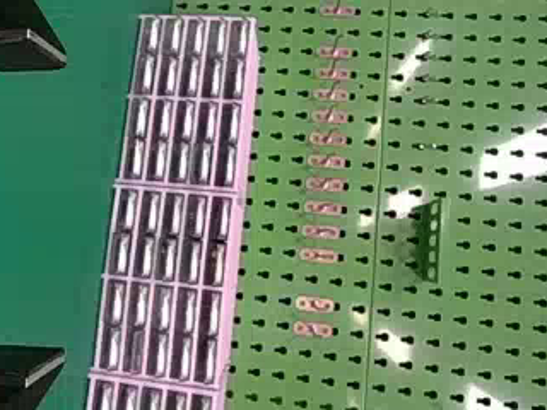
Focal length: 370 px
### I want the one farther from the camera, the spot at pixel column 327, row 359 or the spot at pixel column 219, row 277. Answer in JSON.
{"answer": "spot at pixel column 327, row 359"}

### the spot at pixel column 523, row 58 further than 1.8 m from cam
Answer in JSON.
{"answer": false}

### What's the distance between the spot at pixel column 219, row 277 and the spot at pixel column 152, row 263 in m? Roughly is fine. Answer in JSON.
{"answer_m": 0.12}

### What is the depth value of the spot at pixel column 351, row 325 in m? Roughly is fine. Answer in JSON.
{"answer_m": 0.72}

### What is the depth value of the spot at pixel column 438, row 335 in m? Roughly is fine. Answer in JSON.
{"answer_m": 0.71}

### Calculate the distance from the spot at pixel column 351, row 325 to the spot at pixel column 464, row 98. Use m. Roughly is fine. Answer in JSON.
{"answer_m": 0.50}

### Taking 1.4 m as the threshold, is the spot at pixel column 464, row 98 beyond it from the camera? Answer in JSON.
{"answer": false}

